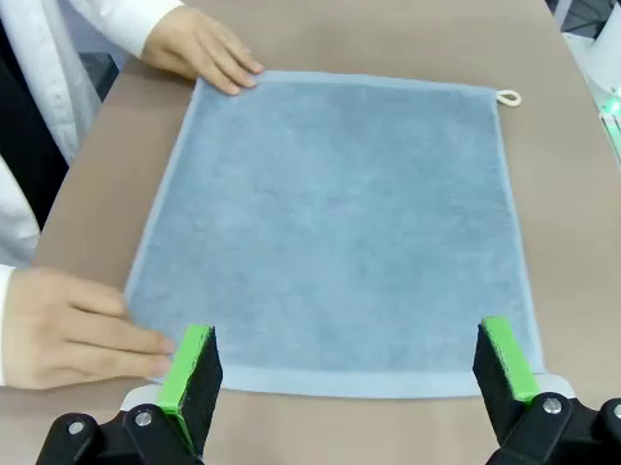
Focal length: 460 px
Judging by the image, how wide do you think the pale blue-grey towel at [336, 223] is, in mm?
343 millimeters

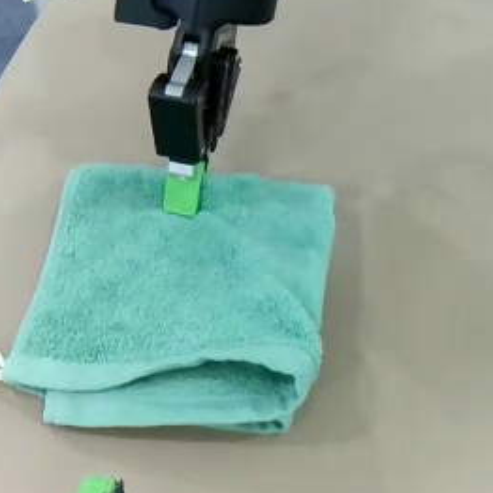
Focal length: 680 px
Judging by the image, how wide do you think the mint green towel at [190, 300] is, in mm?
176 millimeters

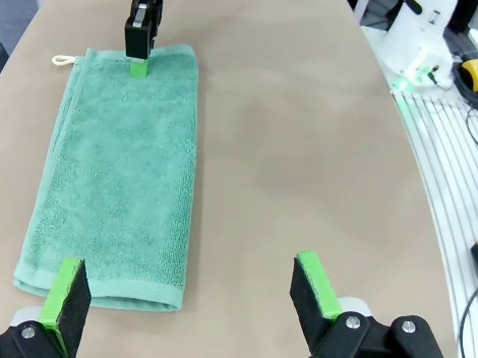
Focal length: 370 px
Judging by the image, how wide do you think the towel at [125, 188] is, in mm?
173 millimeters

